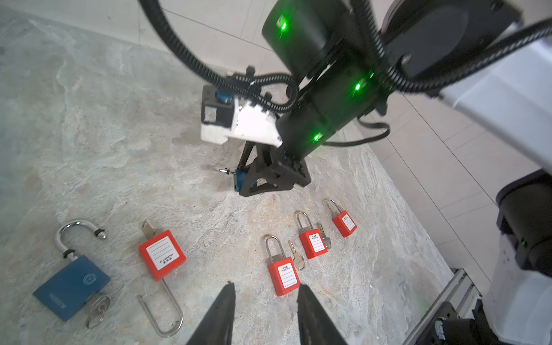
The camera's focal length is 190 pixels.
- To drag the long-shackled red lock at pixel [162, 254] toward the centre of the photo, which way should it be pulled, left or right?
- right
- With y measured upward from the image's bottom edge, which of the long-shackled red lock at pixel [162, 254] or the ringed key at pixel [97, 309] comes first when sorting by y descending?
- the long-shackled red lock
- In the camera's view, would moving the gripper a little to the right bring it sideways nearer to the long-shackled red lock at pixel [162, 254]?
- no
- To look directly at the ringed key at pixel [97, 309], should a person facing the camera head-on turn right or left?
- right
